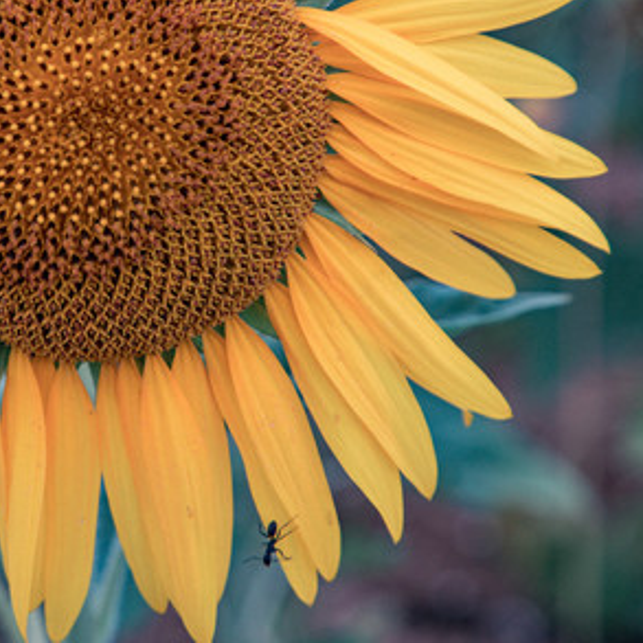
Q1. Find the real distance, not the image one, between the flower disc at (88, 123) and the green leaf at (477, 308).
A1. Straight line: 136 mm.

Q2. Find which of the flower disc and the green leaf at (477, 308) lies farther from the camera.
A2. The green leaf is deeper.

